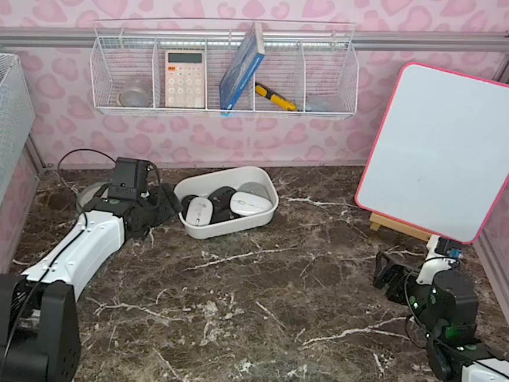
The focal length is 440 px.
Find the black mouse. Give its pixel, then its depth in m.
(220, 198), 1.114 m
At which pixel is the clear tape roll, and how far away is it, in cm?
(131, 96), 99.6 cm
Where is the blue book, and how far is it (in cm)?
(243, 67), 90.7 cm
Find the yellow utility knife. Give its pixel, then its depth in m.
(274, 97), 0.996 m
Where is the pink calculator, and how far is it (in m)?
(184, 68), 0.962 m
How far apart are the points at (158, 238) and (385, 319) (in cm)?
55.1
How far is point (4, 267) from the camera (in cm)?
108.3
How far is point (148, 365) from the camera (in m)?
0.882
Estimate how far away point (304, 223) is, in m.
1.105
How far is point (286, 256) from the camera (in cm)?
104.3
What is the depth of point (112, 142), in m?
1.223
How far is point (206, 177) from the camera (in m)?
1.113
